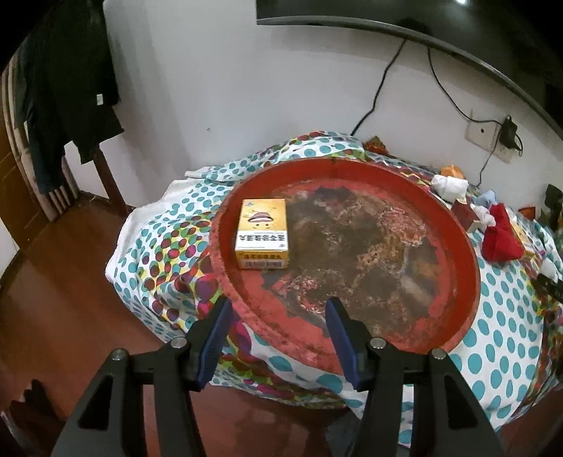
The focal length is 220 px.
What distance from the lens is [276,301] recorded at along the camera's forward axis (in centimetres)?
20.0

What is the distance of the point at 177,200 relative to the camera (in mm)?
573

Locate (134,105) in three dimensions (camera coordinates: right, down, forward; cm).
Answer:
(-60.5, -57.9, 62.1)

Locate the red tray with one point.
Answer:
[472,253]

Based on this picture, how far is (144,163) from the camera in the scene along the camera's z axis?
33.41 inches

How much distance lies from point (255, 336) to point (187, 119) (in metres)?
0.730

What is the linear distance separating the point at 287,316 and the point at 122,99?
1.082 metres

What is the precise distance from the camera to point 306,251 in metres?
0.244

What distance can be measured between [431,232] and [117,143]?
131.9 cm

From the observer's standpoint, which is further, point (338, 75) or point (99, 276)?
point (99, 276)

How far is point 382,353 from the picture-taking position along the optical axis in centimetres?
6.7

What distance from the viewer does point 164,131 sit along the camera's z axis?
2.226 feet

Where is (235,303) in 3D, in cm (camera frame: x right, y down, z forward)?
(-3.2, 4.6, 15.8)

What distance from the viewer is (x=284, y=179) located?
0.331 m

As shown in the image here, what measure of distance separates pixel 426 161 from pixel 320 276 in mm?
465

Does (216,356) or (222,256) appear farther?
(222,256)

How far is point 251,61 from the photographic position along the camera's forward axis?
41.7 cm

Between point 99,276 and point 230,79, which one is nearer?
point 230,79
